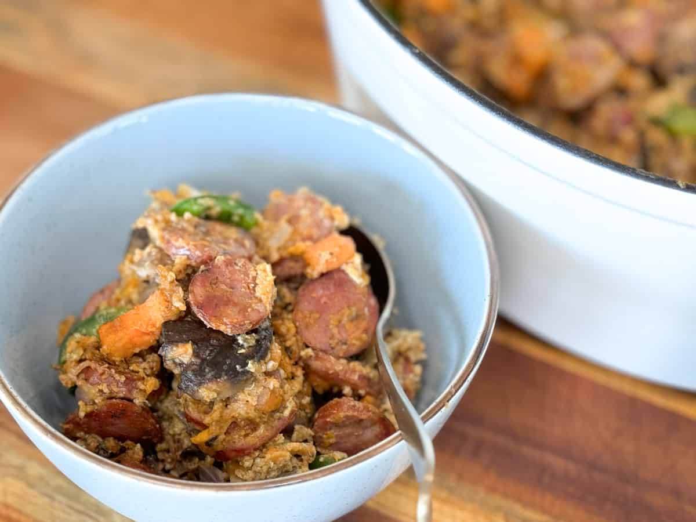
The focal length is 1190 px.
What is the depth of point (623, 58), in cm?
49.5
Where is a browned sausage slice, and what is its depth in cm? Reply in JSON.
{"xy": [115, 422], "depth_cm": 35.5}
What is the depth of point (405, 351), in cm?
39.9
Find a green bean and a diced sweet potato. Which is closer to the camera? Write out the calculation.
Green bean: pixel (218, 209), depth ≈ 39.3 cm
Diced sweet potato: pixel (140, 323), depth ≈ 35.4 cm
Depths: 35.4 < 39.3
Answer: diced sweet potato
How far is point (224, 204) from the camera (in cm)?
39.4
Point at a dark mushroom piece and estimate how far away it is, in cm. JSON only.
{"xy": [211, 355], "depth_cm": 35.0}
